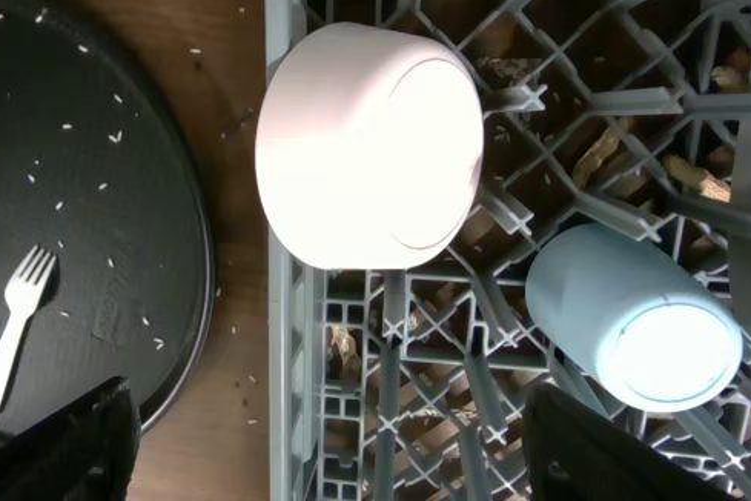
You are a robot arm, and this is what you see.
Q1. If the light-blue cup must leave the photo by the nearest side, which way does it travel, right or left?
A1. right

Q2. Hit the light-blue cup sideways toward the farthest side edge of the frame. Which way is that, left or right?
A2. left

